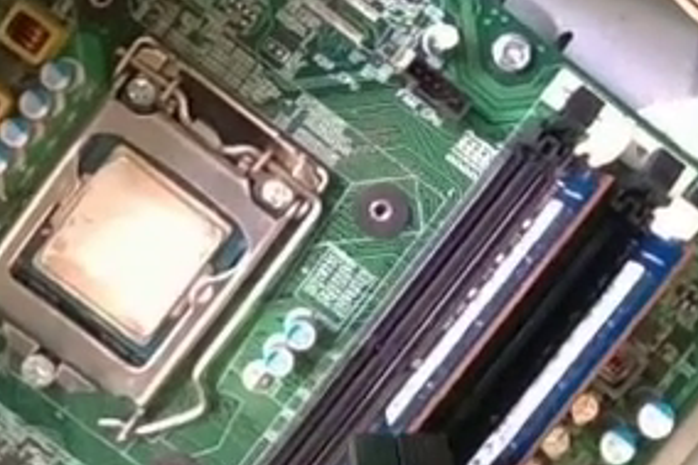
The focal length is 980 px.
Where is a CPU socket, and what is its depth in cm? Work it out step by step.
Position in the image: (156, 234)
Edges: (60, 361), (242, 110)
Apparent size = √((242 − 60)² + (361 − 110)²) = 310 px
Real size ≈ 6.7 cm
Distance = focal length × real size ÷ apparent size = 980 × 6.7 ÷ 310 = 21.2 cm
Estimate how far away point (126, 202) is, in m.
0.205
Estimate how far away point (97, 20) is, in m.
0.206
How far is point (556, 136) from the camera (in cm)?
19.3
